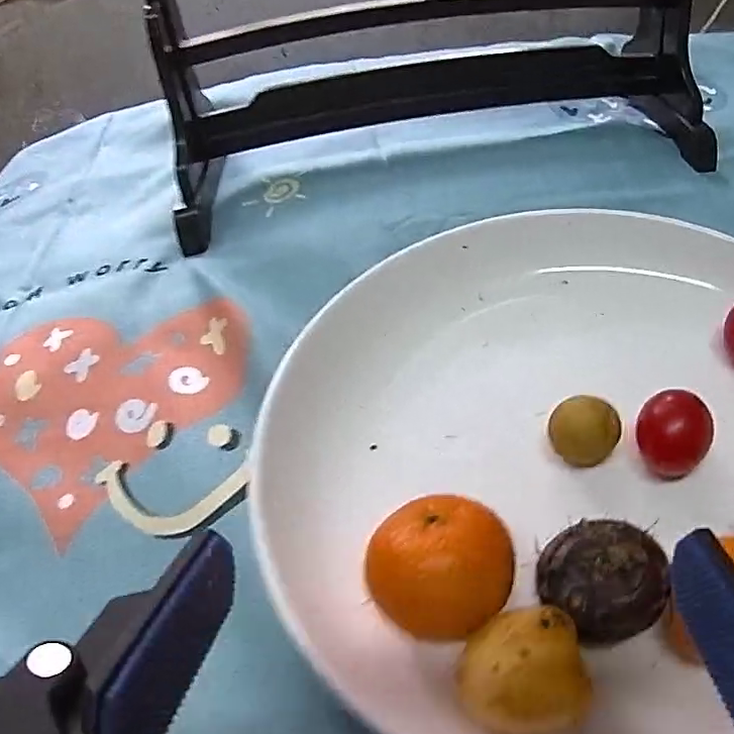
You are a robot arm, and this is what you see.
Operator: For the yellow fruit seen at (x=526, y=668) to end up at the red tomato seen at (x=671, y=431), does it shift right or left?
Robot: right
Operator: Is the width of the small olive-brown fruit seen at (x=584, y=431) shorter than 10 millimetres? Reply YES or NO.
Robot: NO
Operator: Which lateral direction should the small olive-brown fruit seen at (x=584, y=431) be displaced in so that it is horizontally centred in the frame, the camera remaining stationary?
Robot: left
Operator: Across the image, toward the dark brown fruit seen at (x=603, y=579), which way does the mandarin seen at (x=439, y=562) need to go? Left or right?
Robot: right
Operator: To end up at the white plate seen at (x=450, y=351), should the dark brown fruit seen at (x=603, y=579) be nudged left or right?
Robot: left
Operator: Destination is the white plate seen at (x=450, y=351). Moving the dark brown fruit seen at (x=603, y=579) there: closer to the camera or farther from the camera?
Robot: farther
Operator: In the image, should the yellow fruit seen at (x=526, y=668) move up or down to reach the red tomato seen at (x=671, y=431)?
Robot: up
